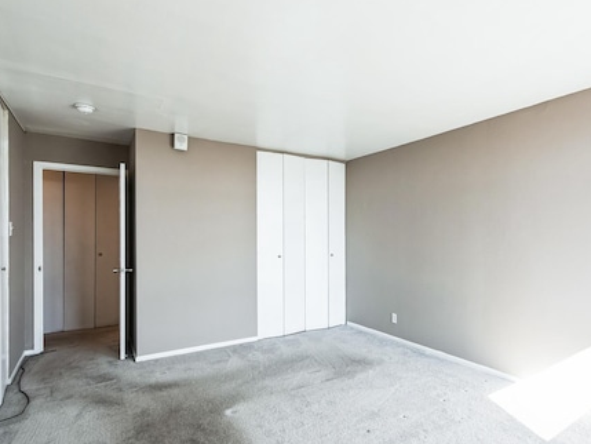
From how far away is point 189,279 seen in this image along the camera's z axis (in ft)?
14.2

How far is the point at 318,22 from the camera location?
1.99 metres

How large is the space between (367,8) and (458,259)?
8.76 feet

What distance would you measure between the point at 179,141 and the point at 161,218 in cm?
87

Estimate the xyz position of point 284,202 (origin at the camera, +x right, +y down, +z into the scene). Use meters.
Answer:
(-0.11, -0.26, 4.98)

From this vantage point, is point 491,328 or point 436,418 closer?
point 436,418

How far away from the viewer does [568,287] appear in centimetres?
266

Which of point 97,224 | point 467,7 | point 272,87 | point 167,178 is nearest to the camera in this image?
point 467,7

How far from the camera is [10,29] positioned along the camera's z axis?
2269 mm

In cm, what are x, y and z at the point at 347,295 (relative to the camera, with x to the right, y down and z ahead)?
(81, 110, 536)

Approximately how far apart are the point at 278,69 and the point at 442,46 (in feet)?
3.58

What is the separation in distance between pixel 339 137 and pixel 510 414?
3139mm

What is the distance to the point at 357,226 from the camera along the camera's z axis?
5.18 m

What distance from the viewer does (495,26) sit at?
1.89 meters

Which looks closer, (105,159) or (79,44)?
(79,44)

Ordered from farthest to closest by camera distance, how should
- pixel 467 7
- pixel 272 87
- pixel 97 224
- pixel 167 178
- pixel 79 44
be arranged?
pixel 97 224
pixel 167 178
pixel 272 87
pixel 79 44
pixel 467 7

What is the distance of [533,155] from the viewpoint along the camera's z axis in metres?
2.94

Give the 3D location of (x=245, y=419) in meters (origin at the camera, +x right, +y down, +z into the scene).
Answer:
(-0.34, 1.43, 2.67)

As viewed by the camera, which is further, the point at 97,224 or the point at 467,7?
the point at 97,224

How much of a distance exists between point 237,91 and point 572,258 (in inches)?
117

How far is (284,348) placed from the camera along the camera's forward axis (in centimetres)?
434

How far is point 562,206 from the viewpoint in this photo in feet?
8.92

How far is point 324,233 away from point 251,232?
1100 mm
